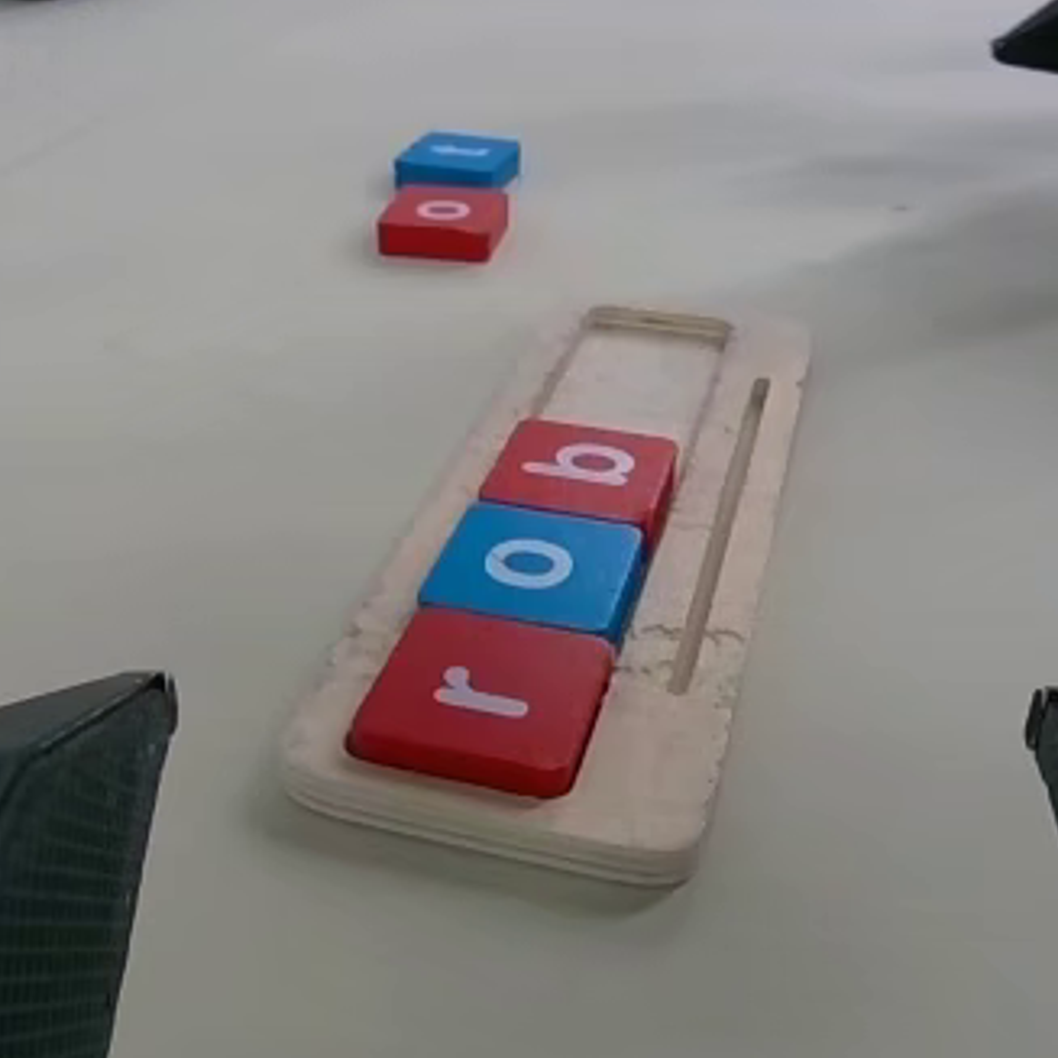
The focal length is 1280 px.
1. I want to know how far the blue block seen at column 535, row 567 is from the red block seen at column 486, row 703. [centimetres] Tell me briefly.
3.6 centimeters
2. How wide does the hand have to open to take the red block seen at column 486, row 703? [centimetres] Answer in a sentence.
It measures about 3.3 centimeters.
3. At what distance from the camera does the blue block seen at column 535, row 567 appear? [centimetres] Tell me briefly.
21.7 centimeters.
